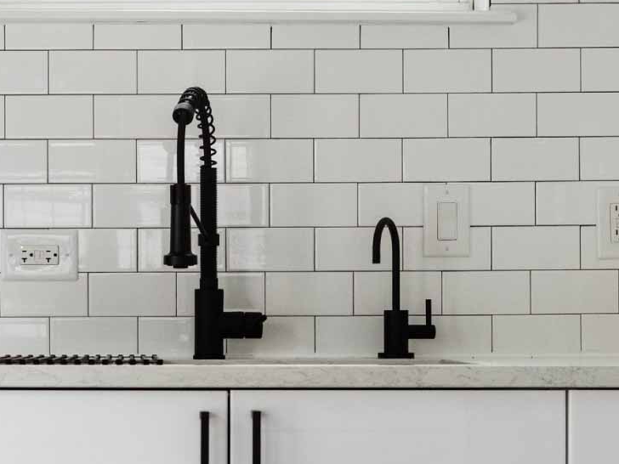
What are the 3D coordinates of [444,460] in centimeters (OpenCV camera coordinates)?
(21, 36, 163)

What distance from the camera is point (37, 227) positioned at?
7.01ft

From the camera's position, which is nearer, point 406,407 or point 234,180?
point 406,407

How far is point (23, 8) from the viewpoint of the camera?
2.22 m

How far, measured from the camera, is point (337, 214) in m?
2.18

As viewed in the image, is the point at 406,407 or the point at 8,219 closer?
the point at 406,407

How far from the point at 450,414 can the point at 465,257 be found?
0.62 meters

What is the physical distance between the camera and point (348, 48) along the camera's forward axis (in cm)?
218

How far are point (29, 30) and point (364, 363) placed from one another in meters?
1.04

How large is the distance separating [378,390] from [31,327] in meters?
0.87

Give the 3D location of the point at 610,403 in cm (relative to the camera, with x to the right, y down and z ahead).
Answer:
(48, 27, 164)

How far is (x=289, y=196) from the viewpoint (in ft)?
7.13

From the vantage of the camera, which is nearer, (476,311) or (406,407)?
(406,407)

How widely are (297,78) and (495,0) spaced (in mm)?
462

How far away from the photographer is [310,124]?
2174mm

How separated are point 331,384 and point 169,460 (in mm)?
284

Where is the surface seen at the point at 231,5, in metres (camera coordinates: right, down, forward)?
(-0.18, -0.51, 2.25)

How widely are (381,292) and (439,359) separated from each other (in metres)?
0.18

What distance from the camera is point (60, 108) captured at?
214 centimetres

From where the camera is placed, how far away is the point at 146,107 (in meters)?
2.15

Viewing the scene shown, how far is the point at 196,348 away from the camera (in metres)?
2.02
